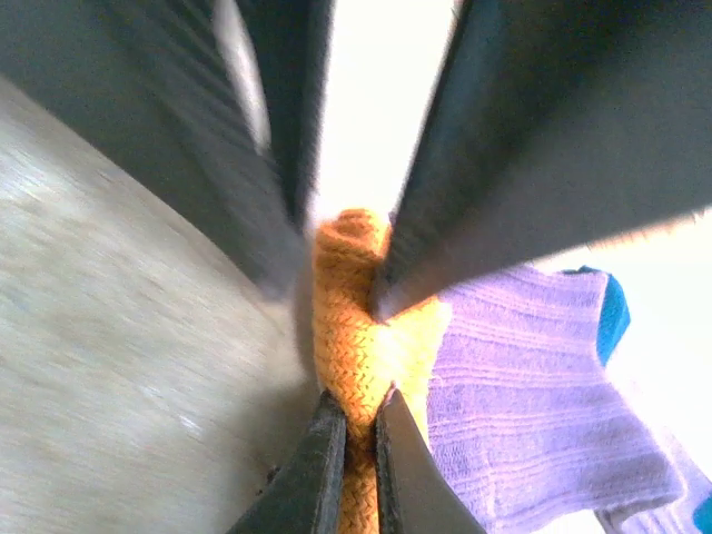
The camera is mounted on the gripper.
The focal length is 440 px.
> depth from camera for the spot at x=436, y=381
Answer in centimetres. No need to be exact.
12 centimetres
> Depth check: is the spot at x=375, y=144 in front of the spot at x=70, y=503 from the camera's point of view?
no
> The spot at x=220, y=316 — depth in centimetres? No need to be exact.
9 centimetres
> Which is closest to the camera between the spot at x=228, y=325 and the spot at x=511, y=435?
the spot at x=228, y=325
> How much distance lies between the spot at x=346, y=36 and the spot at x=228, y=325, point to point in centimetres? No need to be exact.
10 centimetres
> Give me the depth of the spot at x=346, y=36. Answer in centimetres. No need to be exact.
14 centimetres
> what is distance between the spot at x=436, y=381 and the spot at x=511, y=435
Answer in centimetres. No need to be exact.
4 centimetres
